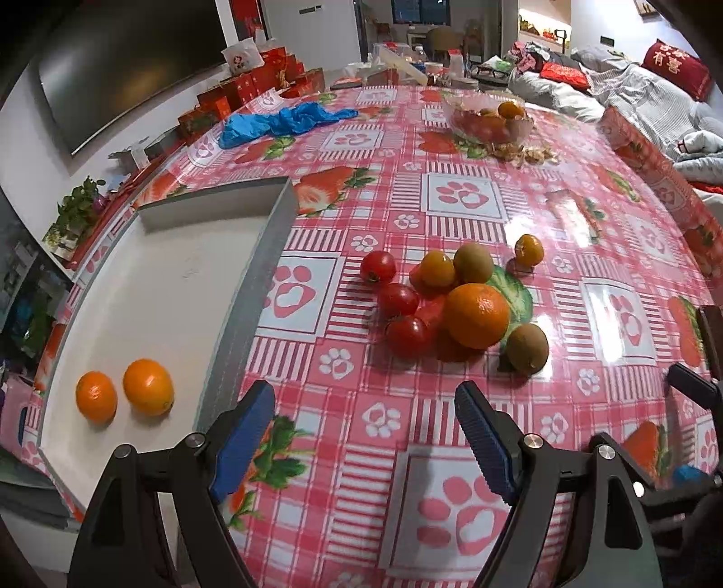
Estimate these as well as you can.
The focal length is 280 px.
**Would the red cherry tomato @ [377, 268] be too wide for fingers opened to 50 mm? (yes/no)**
no

**Does the blue cloth @ [299, 119] lie farther from the camera than the red cherry tomato @ [377, 268], or closer to it?**
farther

**Going by the photo, to move the blue cloth @ [299, 119] to where the white tray @ [164, 296] is, would you go right or left?**
left

**Judging by depth from the camera, is the blue cloth @ [299, 119] closer or farther than the white tray @ [164, 296]?**
farther

